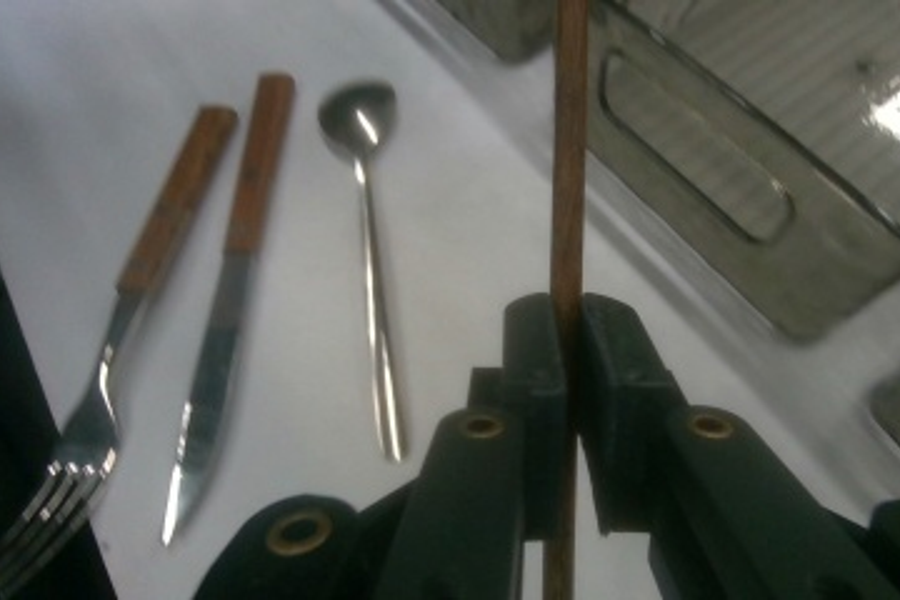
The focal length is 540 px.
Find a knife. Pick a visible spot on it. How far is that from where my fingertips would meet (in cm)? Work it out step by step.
Where the fingertips would meet: pixel (559, 341), depth ≈ 11.2 cm
Knife: pixel (211, 391), depth ≈ 19.9 cm
Ahead = object depth − fingertip depth = 19.9 − 11.2 = 8.7 cm
Right of the fingertips ≈ -12.1 cm
Down from the fingertips ≈ 2.5 cm
Total distance = √(ahead² + right² + down²) = √(8.7² + (-12.1)² + 2.5²) = 15.1 cm
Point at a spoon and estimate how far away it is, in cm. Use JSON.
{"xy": [356, 111], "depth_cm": 25.4}
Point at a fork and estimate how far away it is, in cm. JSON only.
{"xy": [51, 518], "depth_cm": 18.6}
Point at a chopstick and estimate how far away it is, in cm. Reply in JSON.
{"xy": [571, 28], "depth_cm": 8.3}
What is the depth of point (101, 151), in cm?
25.4
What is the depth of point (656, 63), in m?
0.17
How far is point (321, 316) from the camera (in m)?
0.21
